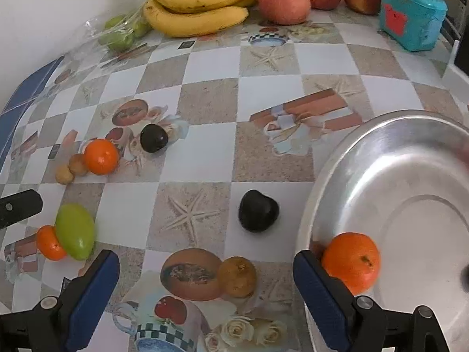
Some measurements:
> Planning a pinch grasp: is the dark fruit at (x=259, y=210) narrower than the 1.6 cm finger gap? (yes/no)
No
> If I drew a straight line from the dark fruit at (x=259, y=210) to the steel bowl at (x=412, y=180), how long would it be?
13.6 cm
